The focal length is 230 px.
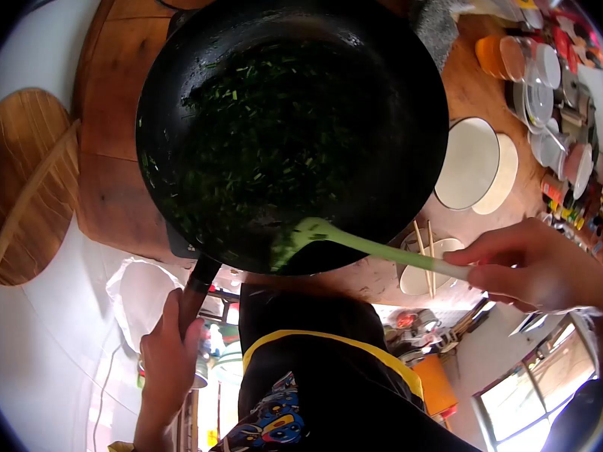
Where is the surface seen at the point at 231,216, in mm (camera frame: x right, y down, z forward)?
(-90, -12, 290)

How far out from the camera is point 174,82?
7.20 inches

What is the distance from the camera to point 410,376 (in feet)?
0.986

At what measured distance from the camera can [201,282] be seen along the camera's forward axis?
23.5 centimetres

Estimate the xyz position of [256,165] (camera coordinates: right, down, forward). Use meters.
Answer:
(-0.054, -0.073, 0.269)

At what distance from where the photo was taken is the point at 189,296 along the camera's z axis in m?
0.232

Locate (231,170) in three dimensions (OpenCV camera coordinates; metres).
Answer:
(-0.081, -0.064, 0.254)

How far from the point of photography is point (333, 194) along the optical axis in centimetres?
31.3

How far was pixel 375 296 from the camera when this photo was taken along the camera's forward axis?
0.536 m

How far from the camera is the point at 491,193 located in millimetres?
407

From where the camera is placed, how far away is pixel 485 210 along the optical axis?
1.416 ft

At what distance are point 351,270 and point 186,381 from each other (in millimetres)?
370

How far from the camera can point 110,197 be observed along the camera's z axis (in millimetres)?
322

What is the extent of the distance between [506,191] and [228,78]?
62.2 centimetres
